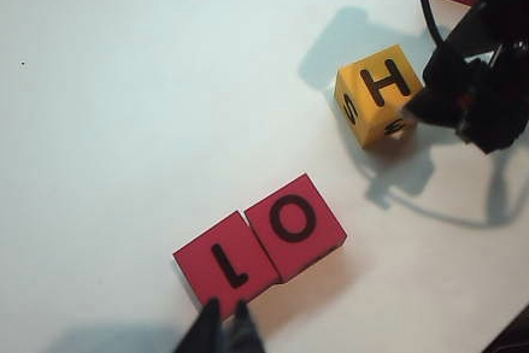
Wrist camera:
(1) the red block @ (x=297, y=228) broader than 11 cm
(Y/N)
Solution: N
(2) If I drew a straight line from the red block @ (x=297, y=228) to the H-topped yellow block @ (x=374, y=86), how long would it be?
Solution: The distance is about 11.6 cm.
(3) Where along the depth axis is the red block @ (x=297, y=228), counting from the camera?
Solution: 36.5 cm, roughly.
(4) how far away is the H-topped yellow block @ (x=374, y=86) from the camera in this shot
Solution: Around 39.6 cm.
